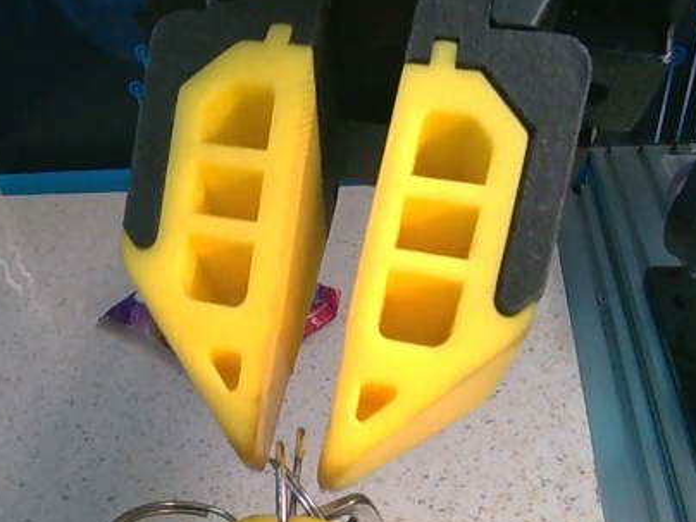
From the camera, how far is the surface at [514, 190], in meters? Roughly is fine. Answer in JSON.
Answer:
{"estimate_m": 0.10}
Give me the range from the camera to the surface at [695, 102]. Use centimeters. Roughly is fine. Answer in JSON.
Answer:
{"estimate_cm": 68}
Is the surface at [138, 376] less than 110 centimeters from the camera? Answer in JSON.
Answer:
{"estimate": true}
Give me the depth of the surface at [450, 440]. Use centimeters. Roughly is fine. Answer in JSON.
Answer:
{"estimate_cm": 42}
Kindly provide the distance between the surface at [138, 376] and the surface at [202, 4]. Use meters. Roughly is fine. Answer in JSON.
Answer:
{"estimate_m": 0.41}
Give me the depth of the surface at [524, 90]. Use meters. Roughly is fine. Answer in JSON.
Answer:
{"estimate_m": 0.10}
